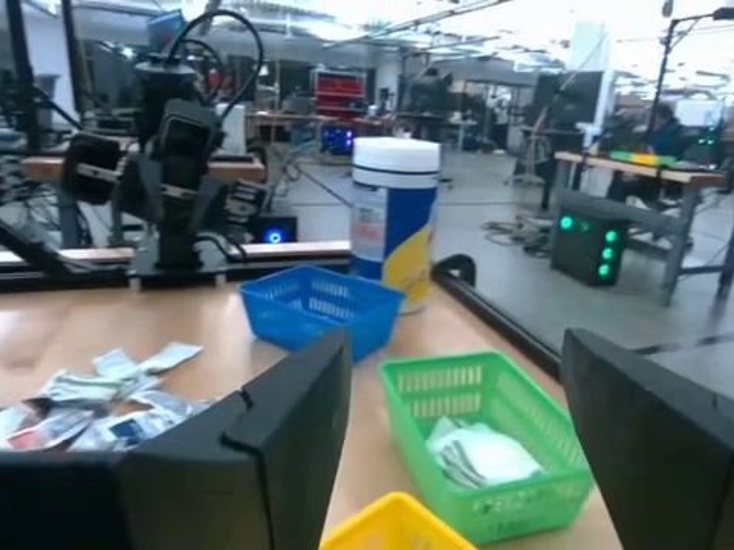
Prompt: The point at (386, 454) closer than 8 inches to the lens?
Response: No.

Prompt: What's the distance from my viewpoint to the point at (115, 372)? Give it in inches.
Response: The estimated depth of the point at (115, 372) from the camera is 18.0 inches.

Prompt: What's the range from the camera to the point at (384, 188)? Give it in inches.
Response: The point at (384, 188) sits 23.4 inches from the camera.

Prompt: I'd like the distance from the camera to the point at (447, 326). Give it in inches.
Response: The distance from the camera to the point at (447, 326) is 24.5 inches.

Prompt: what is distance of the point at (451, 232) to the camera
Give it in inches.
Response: From where the picture was taken, the point at (451, 232) is about 148.4 inches away.

